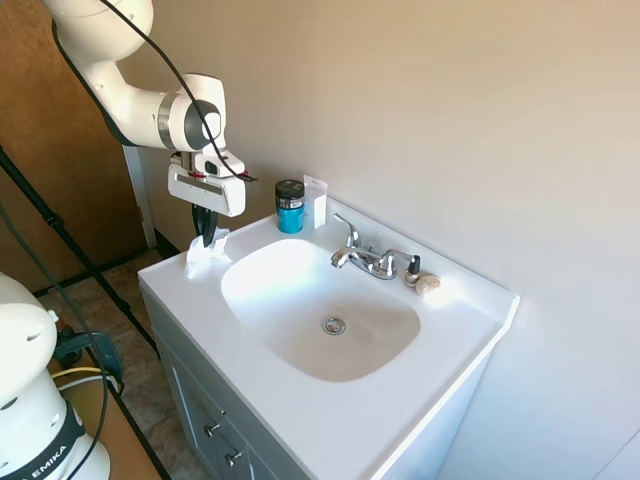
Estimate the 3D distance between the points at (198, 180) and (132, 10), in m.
0.39
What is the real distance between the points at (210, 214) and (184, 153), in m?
0.13
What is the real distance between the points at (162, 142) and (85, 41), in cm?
21.8
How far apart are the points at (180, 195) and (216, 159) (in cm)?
14.9
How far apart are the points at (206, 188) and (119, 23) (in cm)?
37.7
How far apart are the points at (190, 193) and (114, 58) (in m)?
0.36
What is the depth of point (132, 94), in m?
0.66
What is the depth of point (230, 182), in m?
0.76
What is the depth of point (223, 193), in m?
0.77
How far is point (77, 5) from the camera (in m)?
0.41
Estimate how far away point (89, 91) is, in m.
0.59
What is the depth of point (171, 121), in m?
0.64
